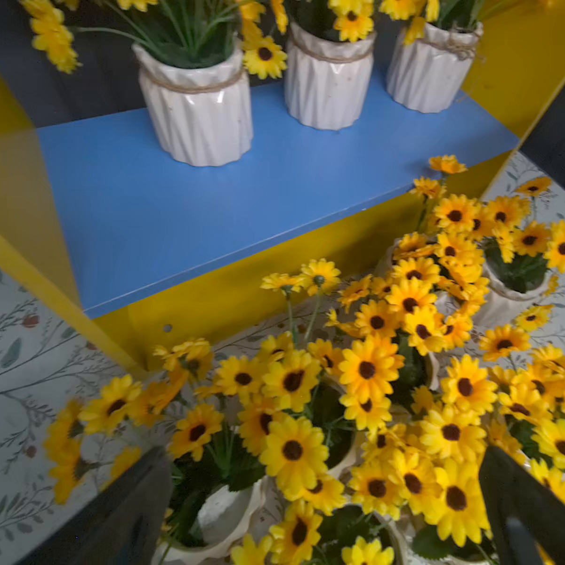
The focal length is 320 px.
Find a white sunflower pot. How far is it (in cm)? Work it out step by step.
Pixel: (199, 100)
Opposite edges: (147, 107), (249, 99)
Size in the image = √((249 - 147)² + (107 - 99)²) = 102 px
True size ≈ 8.6 cm
Distance = focal length × true size / size in the image = 320 × 8.6 / 102 = 27.0 cm
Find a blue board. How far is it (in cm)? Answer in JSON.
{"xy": [158, 220], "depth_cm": 26.3}
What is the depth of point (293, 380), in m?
0.200
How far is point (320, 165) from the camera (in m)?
0.323
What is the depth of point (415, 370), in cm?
30.8
